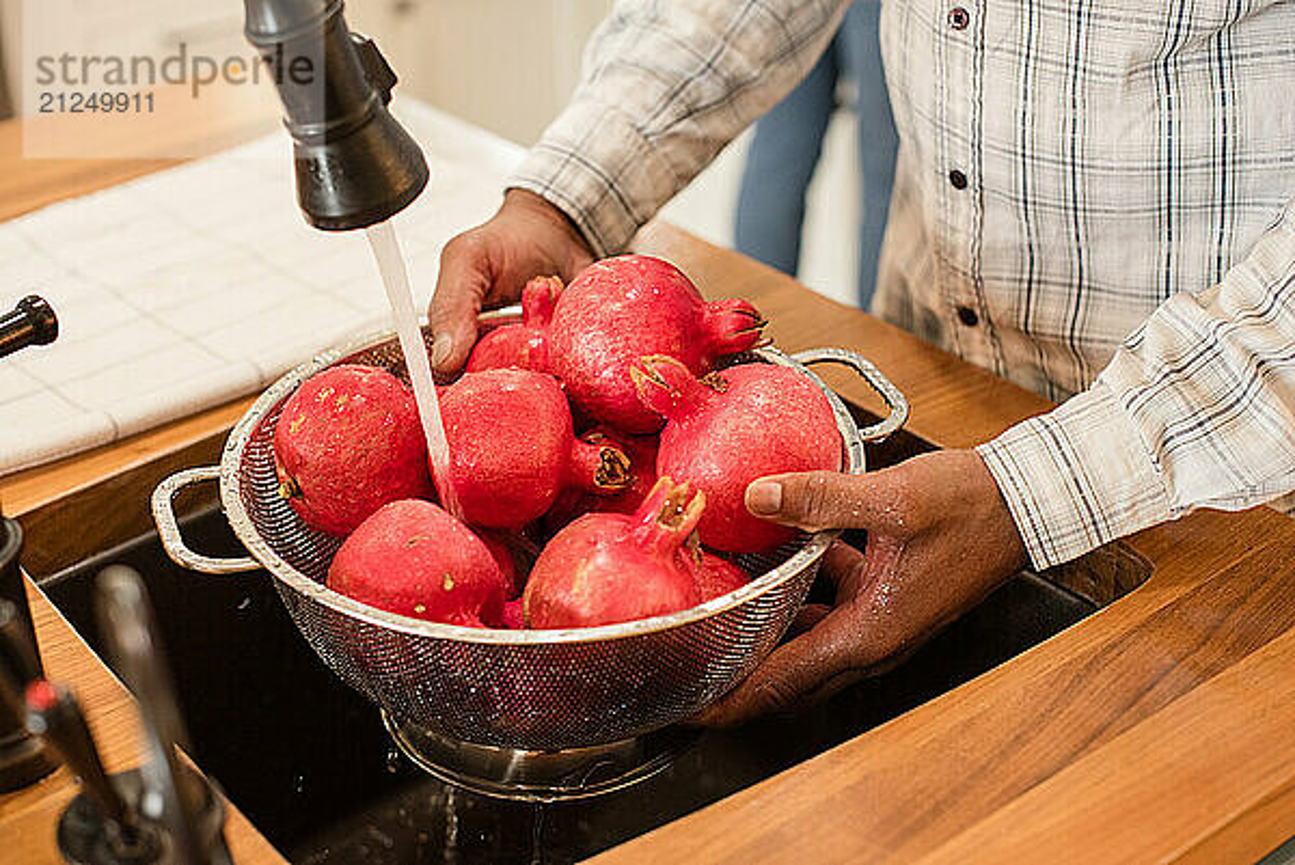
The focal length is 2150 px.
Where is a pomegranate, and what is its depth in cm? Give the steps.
Pixel: (635, 331)
Opposite edges: (549, 359), (747, 303)
Size in pixels = √((747 − 549)² + (359 − 303)²) = 206 px
Actual size ≈ 9.4 cm
Depth = focal length × actual size / size in pixels = 2150 × 9.4 / 206 = 98.1 cm
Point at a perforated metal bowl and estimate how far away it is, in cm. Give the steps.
Pixel: (510, 663)
Opposite edges: (167, 546), (782, 630)
Size in pixels = √((782 − 167)² + (630 − 546)²) = 621 px
Actual size ≈ 26.2 cm
Depth = focal length × actual size / size in pixels = 2150 × 26.2 / 621 = 90.7 cm
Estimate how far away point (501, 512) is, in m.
0.945
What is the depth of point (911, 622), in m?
1.005
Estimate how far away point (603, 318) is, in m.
0.976
